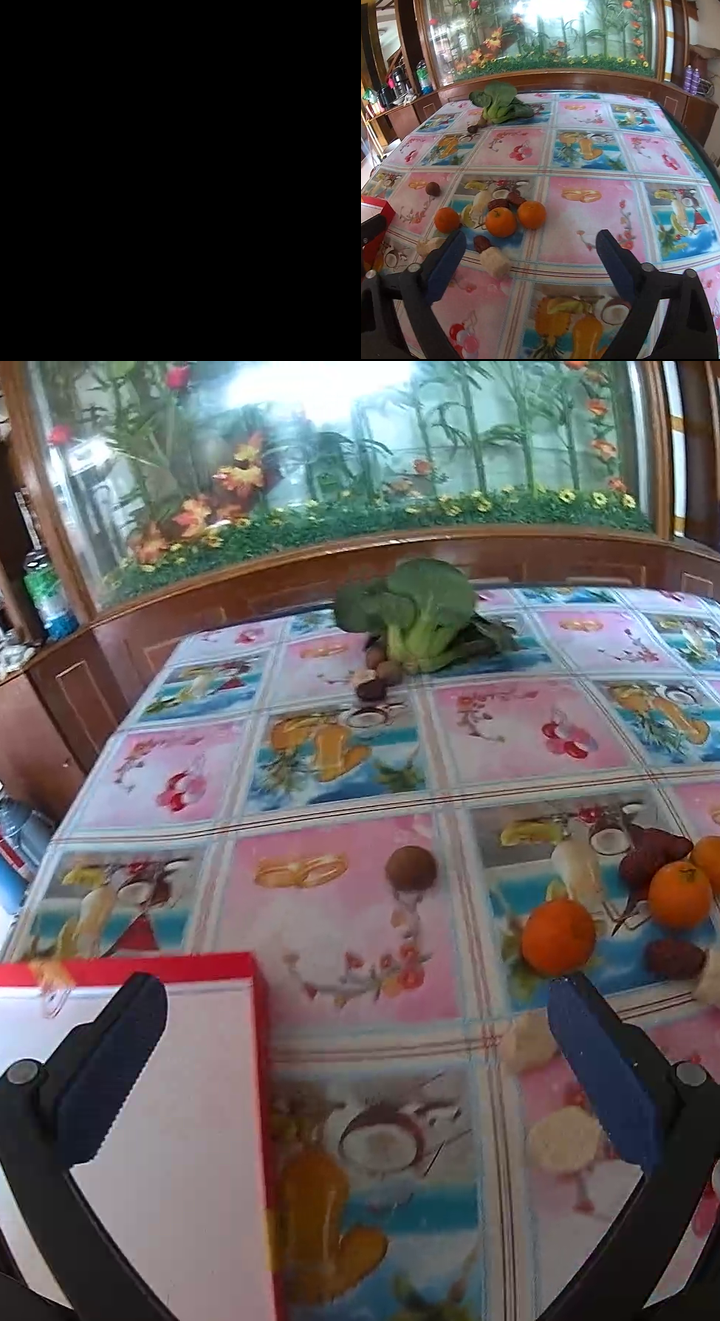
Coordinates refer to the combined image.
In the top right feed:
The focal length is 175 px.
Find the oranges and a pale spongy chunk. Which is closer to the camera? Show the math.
Oranges: at (501, 221), depth ≈ 18.0 cm
Pale spongy chunk: at (495, 262), depth ≈ 15.2 cm
Compare the depths: 15.2 < 18.0
Answer: pale spongy chunk
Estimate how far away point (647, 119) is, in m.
0.366
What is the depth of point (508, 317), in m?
0.129
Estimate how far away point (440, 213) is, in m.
0.193
